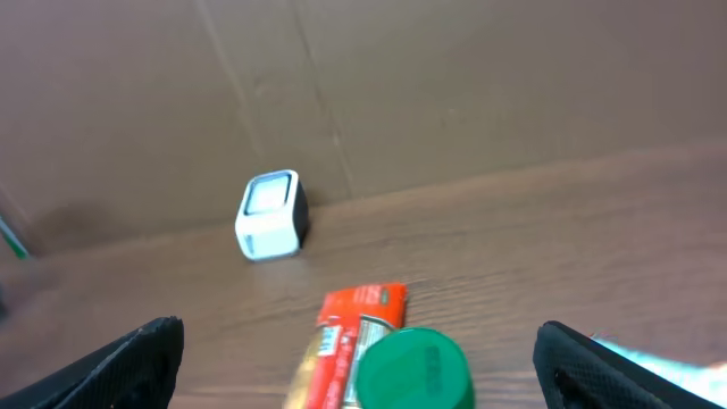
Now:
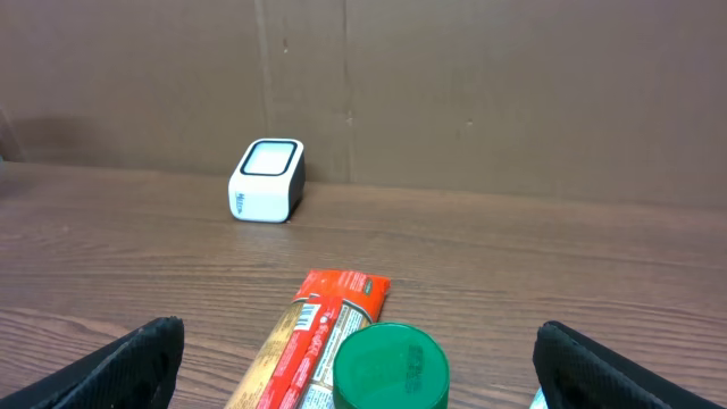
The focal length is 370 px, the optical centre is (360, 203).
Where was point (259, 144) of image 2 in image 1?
[256, 183]
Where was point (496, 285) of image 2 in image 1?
[514, 264]
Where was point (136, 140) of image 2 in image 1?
[145, 208]
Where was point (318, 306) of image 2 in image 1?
[338, 327]
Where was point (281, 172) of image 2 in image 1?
[282, 204]
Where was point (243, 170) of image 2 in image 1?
[246, 212]
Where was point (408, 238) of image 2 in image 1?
[418, 238]
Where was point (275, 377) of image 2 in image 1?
[307, 407]
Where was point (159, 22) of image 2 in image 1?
[139, 94]
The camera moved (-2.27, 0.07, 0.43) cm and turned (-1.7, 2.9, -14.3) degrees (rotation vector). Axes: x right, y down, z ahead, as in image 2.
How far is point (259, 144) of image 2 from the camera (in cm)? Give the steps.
Match in image 1: (256, 183)
Lens distortion: small
Corrected for the turn = (256, 183) rotated by (1.7, -2.9, 14.3) degrees = (245, 144)
Disparity in x = 245 − 259 = -14 px
Pixels from centre = 245 − 360 = -115 px
Depth = (focal length × move right − pixels from centre × move ahead) ÷ disparity = (370 × (-2.27) − (-115) × 0.43) ÷ (-14) = (-839.9 − (-49.45)) ÷ (-14) = -790.45 ÷ (-14) = 56.5 cm
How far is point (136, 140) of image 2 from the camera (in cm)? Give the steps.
Match in image 1: (145, 208)
Lens distortion: small
Corrected for the turn = (145, 208) rotated by (1.7, -2.9, 14.3) degrees = (126, 140)
Disparity in x = 126 − 136 = -10 px
Pixels from centre = 126 − 360 = -234 px
Depth = (focal length × move right − pixels from centre × move ahead) ÷ disparity = (370 × (-2.27) − (-234) × 0.43) ÷ (-10) = (-839.9 − (-100.62)) ÷ (-10) = -739.28 ÷ (-10) = 73.9 cm
